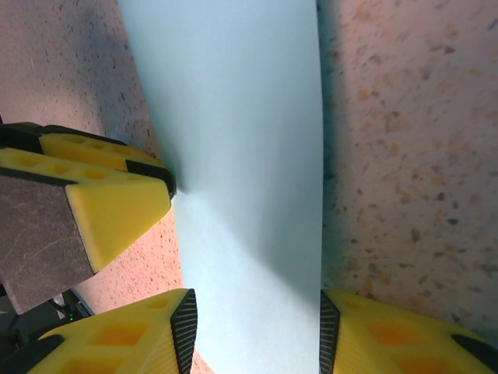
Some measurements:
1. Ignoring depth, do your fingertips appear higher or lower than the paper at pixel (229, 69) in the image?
lower
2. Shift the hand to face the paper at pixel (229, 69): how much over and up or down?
left: 0.9 cm, up: 6.3 cm
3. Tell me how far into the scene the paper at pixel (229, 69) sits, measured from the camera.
10.2 cm
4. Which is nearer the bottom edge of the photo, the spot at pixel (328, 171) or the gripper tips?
the gripper tips
